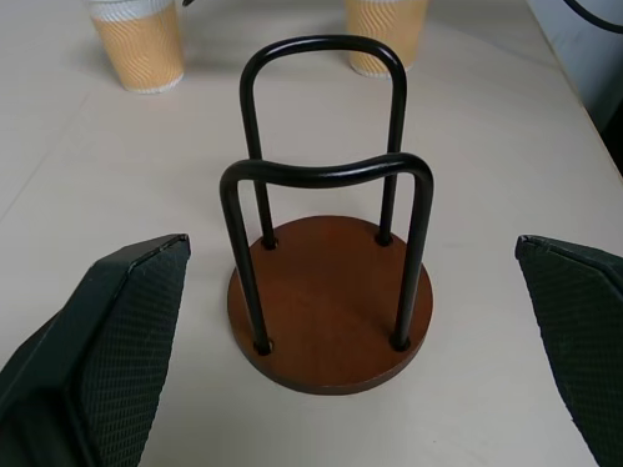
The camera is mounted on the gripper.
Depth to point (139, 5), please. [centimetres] 34 centimetres
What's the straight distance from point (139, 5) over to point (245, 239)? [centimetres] 26 centimetres
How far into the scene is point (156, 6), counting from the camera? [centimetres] 35 centimetres
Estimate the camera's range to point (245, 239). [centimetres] 17 centimetres
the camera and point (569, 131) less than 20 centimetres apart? no
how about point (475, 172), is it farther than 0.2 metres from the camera yes
